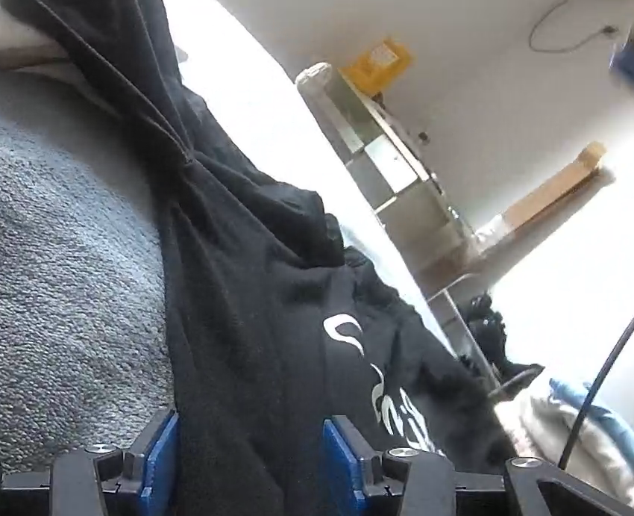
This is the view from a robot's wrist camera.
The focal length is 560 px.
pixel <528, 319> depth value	190.6 cm
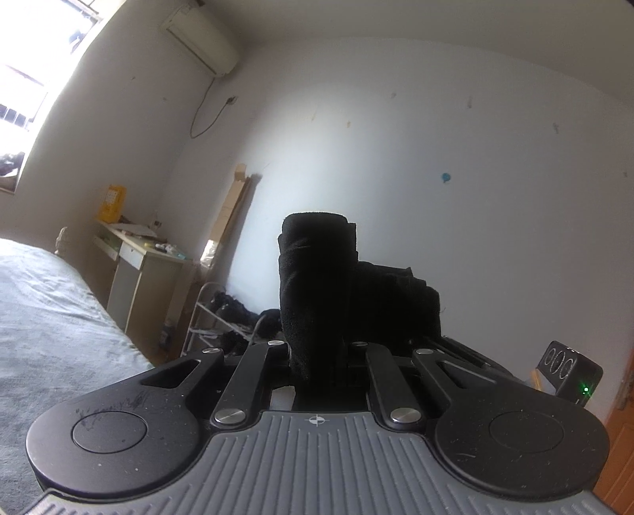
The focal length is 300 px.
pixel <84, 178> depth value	145.7 cm
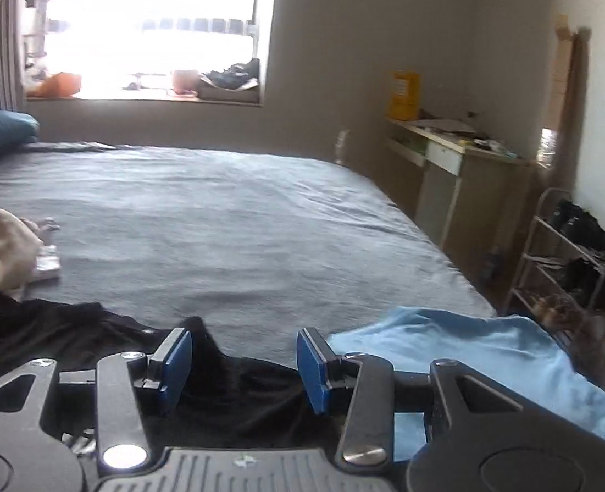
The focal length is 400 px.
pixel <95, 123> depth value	196.8 cm
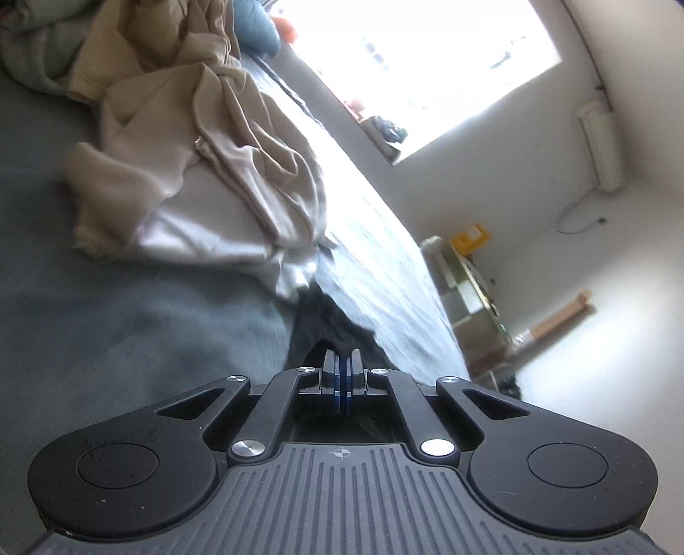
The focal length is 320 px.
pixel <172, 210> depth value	23.9 cm
